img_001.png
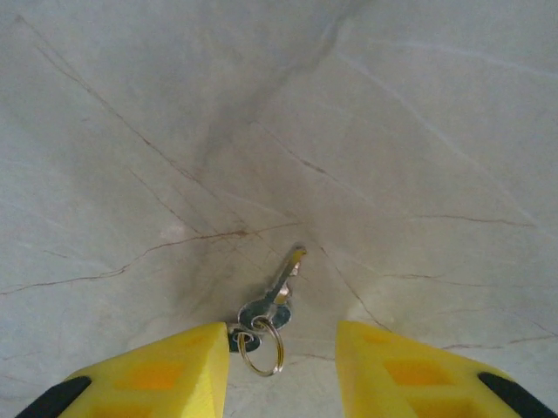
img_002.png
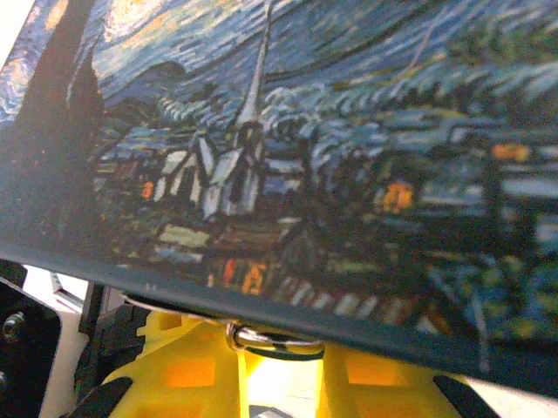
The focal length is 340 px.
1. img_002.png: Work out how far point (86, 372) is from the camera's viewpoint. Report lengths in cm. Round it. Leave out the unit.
14
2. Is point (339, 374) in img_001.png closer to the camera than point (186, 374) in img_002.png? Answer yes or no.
no
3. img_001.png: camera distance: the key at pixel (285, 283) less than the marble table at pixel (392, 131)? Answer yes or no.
no
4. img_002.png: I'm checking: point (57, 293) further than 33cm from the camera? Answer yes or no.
yes
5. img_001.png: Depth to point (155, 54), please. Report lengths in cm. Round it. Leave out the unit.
6
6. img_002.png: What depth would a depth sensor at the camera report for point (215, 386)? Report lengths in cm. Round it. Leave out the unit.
6
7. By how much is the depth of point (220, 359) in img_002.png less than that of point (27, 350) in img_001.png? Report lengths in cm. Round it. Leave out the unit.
5
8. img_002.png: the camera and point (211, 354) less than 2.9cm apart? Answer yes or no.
no
